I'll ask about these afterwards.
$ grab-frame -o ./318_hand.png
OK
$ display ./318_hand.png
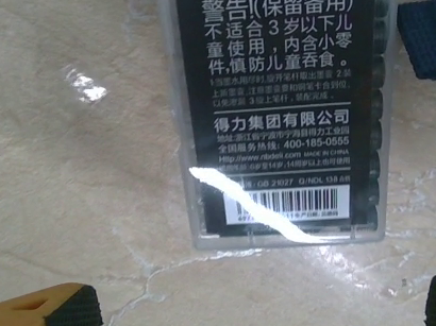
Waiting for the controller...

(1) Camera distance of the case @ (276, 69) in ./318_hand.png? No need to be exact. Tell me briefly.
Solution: It's about 10 centimetres away.
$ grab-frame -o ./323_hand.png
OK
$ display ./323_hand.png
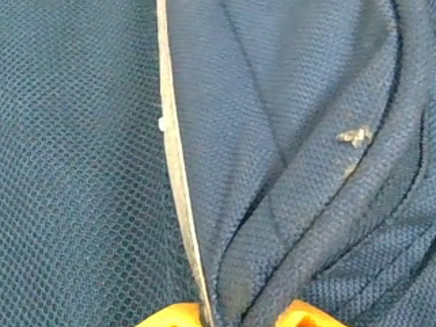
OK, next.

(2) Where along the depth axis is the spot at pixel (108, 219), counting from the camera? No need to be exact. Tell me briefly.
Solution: About 12 centimetres from the camera.
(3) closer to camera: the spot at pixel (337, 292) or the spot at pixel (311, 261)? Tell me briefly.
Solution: The spot at pixel (311, 261), by the look of it.
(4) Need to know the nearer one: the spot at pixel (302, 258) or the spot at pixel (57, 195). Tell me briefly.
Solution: It's the spot at pixel (302, 258).
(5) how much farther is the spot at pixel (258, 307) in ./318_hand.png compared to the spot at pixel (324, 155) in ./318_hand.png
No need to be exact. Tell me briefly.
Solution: Depth difference is 3 centimetres.
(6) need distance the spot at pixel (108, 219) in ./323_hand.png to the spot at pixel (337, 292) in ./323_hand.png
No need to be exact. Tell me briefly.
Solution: Best guess: 5 centimetres.
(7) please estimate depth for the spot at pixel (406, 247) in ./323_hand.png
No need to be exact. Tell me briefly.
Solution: Its depth is about 12 centimetres.
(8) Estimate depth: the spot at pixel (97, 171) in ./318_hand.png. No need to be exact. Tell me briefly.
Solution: 13 centimetres.
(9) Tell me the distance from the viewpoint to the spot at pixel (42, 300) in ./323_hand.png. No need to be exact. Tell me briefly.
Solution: About 12 centimetres from the camera.
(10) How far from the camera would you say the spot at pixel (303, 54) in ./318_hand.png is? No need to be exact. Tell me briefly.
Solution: Looks like 10 centimetres.
